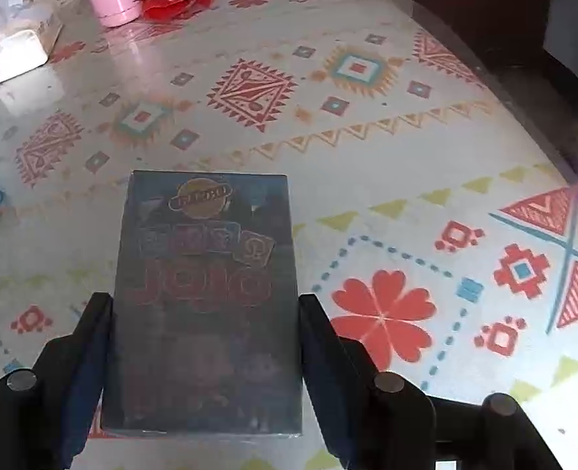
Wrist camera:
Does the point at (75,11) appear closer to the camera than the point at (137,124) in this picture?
No.

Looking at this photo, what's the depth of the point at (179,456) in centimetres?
15.7

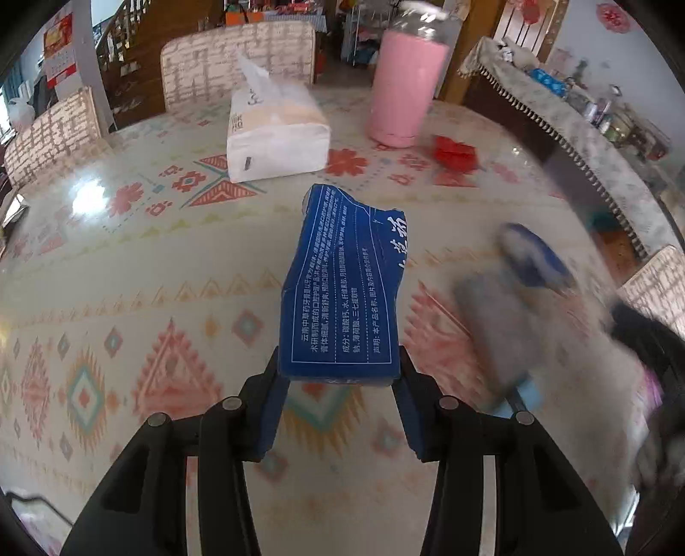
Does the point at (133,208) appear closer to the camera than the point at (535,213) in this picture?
Yes.

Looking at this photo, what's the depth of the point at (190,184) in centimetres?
22.1

